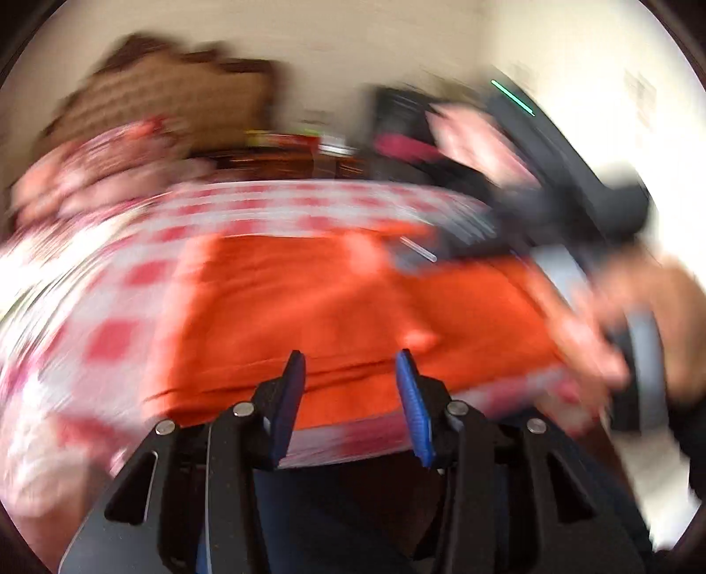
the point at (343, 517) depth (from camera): 17.3 centimeters.
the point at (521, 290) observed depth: 28.9 centimeters.
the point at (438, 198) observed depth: 65.7 centimeters.
